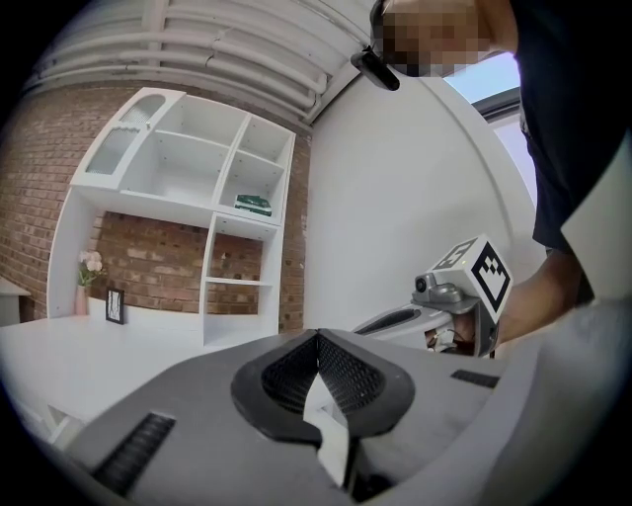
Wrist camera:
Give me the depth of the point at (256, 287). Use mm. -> 854 mm from the camera.
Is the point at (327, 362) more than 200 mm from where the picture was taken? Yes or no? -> no
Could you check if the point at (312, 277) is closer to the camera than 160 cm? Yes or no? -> yes
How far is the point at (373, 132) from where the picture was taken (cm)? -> Approximately 71.4 cm.
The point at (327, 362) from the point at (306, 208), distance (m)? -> About 1.190 m.
